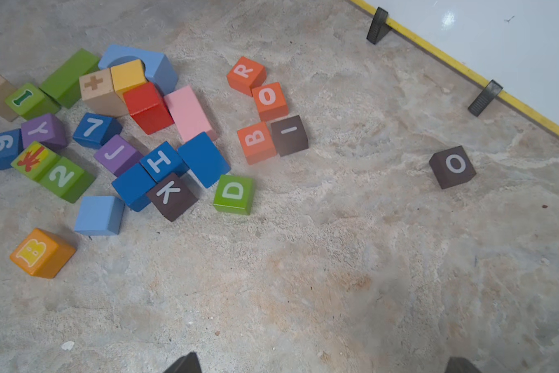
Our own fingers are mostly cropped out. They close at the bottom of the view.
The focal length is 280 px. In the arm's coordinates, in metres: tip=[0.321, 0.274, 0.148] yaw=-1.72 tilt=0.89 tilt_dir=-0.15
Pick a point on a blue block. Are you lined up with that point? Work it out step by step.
Blue block: pixel (199, 152)
Spot straight below the gripper: (321, 356)
Offset right in the picture ≈ -0.115 m
Offset up in the picture ≈ 0.158 m
Picture right, in the arm's axes = (cos(yaw), sin(yaw)) = (cos(-1.72), sin(-1.72)) = (-0.149, -0.989)
Picture up, in the arm's axes = (-sin(yaw), cos(yaw)) = (0.989, -0.149)
Move = offset right * picture right + offset up * picture up = -0.115 * (-0.149, -0.989) + 0.158 * (0.989, -0.149) = (0.173, 0.090) m
New position = tip + move = (0.321, 0.274) + (0.173, 0.090) = (0.494, 0.364) m
Distance to move = sqrt(0.173^2 + 0.090^2) = 0.195 m
Lined up (within 0.02 m)? 0.195 >= 0.02, so no
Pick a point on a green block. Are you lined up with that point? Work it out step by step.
Green block: pixel (61, 84)
Spot straight below the gripper: (321, 356)
Offset right in the picture ≈ -0.278 m
Offset up in the picture ≈ 0.241 m
Picture right, in the arm's axes = (cos(yaw), sin(yaw)) = (cos(-1.72), sin(-1.72)) = (-0.149, -0.989)
Picture up, in the arm's axes = (-sin(yaw), cos(yaw)) = (0.989, -0.149)
Move = offset right * picture right + offset up * picture up = -0.278 * (-0.149, -0.989) + 0.241 * (0.989, -0.149) = (0.280, 0.239) m
New position = tip + move = (0.321, 0.274) + (0.280, 0.239) = (0.601, 0.513) m
Distance to move = sqrt(0.280^2 + 0.239^2) = 0.368 m
Lined up (within 0.02 m)? 0.368 >= 0.02, so no
